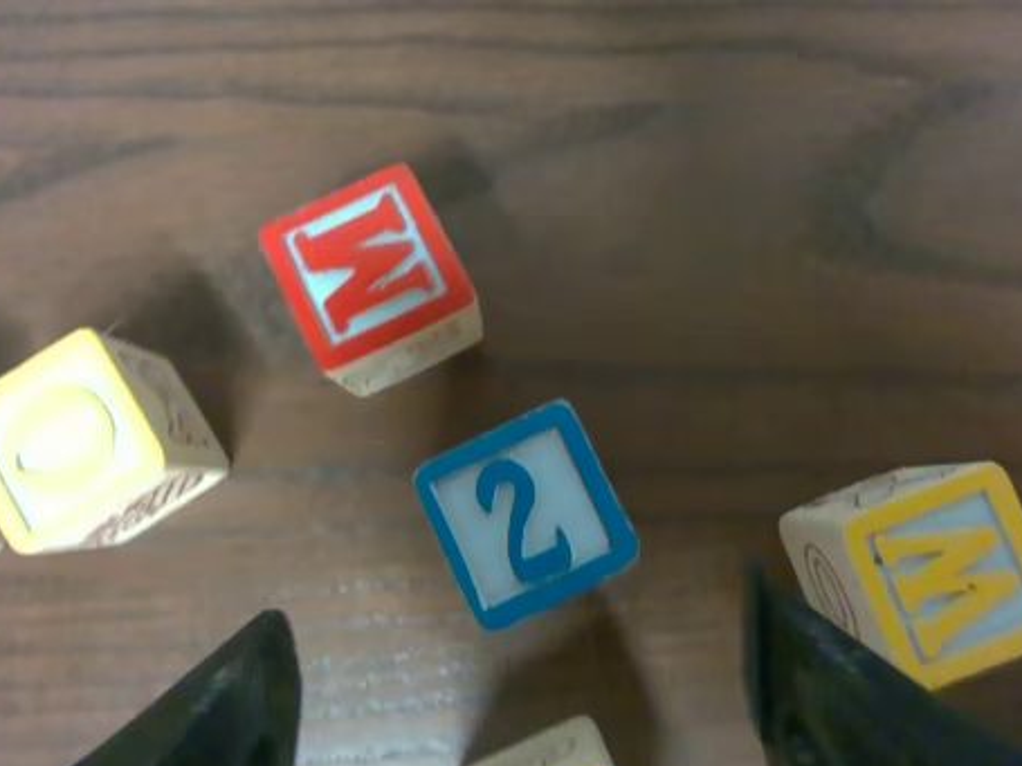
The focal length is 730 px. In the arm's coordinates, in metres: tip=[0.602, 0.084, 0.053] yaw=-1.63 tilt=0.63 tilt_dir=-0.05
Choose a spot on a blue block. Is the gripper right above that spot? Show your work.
Blue block: at (517, 495)
Where the gripper would land: (505, 627)
Gap right in the picture ≈ 0.002 m
Gap up in the picture ≈ 0.024 m
Picture right, in the arm's axes = (cos(yaw), sin(yaw)) = (cos(-1.63), sin(-1.63)) = (-0.059, -0.998)
Picture up, in the arm's axes = (-sin(yaw), cos(yaw)) = (0.998, -0.059)
Move = gap right × picture right + gap up × picture up = 0.002 × (-0.059, -0.998) + 0.024 × (0.998, -0.059) = (0.024, -0.003) m
Goal = tip + move = (0.602, 0.084) + (0.024, -0.003) = (0.626, 0.081) m
Length of the move = √(0.024² + (-0.003)²) = 0.024 m
Lined up (within 0.02 m)? 0.024 ≥ 0.02, so no
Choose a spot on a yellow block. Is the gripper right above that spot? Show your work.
Yellow block: at (84, 439)
Where the gripper would land: (505, 627)
Gap right in the picture ≈ -0.071 m
Gap up in the picture ≈ 0.033 m
Picture right, in the arm's axes = (cos(yaw), sin(yaw)) = (cos(-1.63), sin(-1.63)) = (-0.059, -0.998)
Picture up, in the arm's axes = (-sin(yaw), cos(yaw)) = (0.998, -0.059)
Move = gap right × picture right + gap up × picture up = -0.071 × (-0.059, -0.998) + 0.033 × (0.998, -0.059) = (0.037, 0.069) m
Goal = tip + move = (0.602, 0.084) + (0.037, 0.069) = (0.639, 0.153) m
Length of the move = √(0.037² + 0.069²) = 0.078 m
Lined up (within 0.02 m)? 0.078 ≥ 0.02, so no
